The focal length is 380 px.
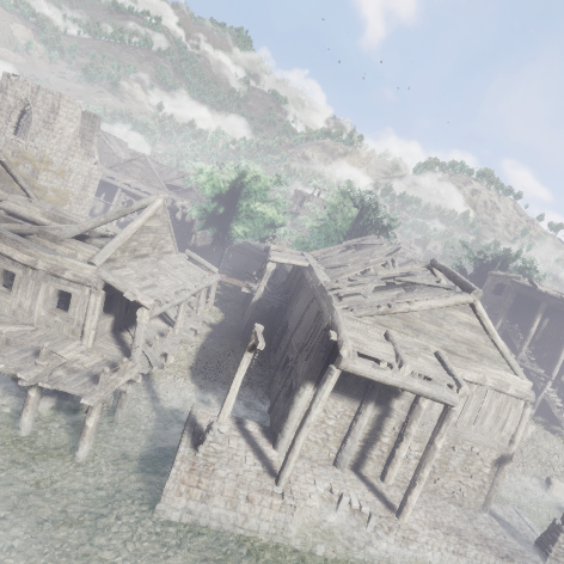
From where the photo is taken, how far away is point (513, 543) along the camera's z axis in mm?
14895

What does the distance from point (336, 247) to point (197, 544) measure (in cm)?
2017

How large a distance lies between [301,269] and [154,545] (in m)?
16.3

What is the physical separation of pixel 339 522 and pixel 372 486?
2073 mm

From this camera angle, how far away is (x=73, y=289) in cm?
1504

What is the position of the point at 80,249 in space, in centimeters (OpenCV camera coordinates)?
(-900, -148, 1755)

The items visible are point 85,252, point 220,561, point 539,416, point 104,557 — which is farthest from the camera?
point 539,416

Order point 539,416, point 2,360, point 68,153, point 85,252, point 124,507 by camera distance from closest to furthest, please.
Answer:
point 124,507, point 2,360, point 85,252, point 539,416, point 68,153

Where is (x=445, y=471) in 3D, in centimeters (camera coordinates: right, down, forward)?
(696, 804, 1606)

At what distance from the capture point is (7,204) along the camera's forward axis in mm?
21801

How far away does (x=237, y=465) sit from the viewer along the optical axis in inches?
520

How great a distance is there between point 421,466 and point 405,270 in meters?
8.42

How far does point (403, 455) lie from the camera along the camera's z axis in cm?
1535

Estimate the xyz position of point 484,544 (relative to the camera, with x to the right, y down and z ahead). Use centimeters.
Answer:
(761, 981, 1413)

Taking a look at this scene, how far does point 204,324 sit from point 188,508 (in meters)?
13.1

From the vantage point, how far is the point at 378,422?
50.3 ft

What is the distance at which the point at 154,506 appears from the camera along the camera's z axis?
1230 centimetres

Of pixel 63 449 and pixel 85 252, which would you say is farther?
pixel 85 252

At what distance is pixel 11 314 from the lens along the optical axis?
50.8 feet

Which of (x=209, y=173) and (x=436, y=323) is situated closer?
(x=436, y=323)

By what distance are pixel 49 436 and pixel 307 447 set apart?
30.5 ft

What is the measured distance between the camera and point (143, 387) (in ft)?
58.4
